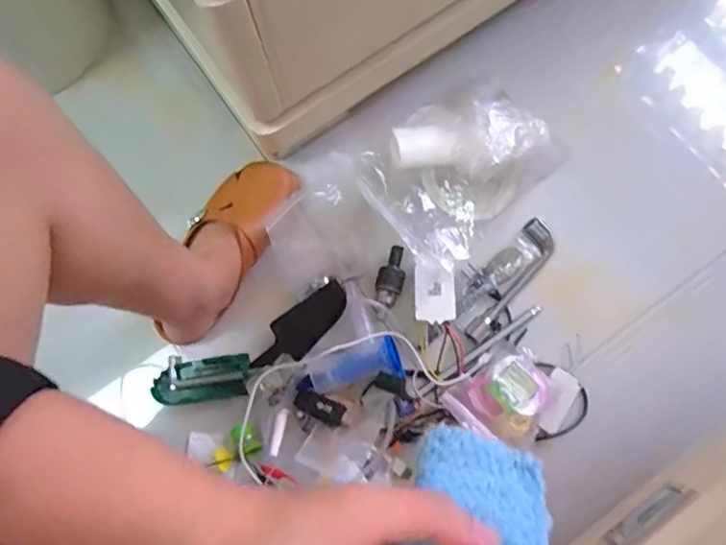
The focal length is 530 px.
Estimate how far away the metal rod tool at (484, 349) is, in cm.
62.3
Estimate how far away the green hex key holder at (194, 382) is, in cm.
62.6
